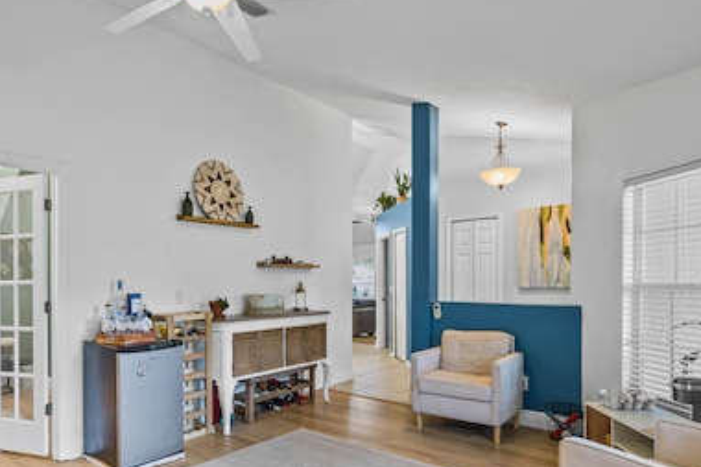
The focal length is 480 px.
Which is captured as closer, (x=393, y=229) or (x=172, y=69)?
(x=172, y=69)

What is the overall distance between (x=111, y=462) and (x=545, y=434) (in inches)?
134

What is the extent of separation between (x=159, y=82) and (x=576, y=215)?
364 centimetres

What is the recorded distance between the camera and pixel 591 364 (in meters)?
4.07

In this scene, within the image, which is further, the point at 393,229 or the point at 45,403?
the point at 393,229

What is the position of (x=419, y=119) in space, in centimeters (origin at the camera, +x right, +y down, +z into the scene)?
(66, -111, 518)

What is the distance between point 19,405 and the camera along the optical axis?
300 centimetres

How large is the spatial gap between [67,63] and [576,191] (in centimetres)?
411

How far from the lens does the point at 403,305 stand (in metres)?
8.13

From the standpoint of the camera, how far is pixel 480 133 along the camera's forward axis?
625 cm

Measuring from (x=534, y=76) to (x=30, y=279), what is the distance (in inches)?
161

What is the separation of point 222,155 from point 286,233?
1096 mm

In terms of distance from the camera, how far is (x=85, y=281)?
3190 mm

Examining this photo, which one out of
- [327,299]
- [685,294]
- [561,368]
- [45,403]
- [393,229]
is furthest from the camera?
[393,229]

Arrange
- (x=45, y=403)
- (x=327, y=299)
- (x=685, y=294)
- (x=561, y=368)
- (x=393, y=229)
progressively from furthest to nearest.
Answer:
(x=393, y=229) > (x=327, y=299) > (x=561, y=368) > (x=685, y=294) > (x=45, y=403)

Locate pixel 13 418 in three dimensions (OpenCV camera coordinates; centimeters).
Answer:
(-241, 131, 300)

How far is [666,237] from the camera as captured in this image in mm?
3770

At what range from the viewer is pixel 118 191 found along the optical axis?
348cm

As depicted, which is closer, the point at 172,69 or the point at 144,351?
the point at 144,351

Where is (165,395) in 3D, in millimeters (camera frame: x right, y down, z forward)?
(-1308, 1144, 3102)

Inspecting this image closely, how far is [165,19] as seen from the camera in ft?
12.5

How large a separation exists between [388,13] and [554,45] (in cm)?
115

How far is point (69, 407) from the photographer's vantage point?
118 inches
